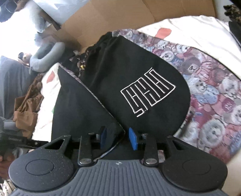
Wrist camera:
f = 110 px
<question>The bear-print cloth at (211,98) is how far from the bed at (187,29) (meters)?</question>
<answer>0.218</answer>
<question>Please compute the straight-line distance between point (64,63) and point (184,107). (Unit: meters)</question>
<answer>0.577</answer>
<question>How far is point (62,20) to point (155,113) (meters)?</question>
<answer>0.754</answer>
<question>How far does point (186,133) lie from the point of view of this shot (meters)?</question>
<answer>0.127</answer>
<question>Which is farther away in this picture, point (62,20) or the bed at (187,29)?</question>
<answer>point (62,20)</answer>
